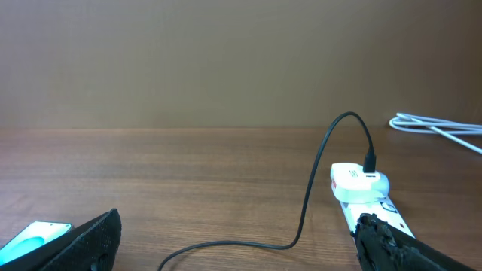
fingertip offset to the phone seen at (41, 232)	left: 0.27 metres, down: 0.19 metres, forward: 0.17 metres
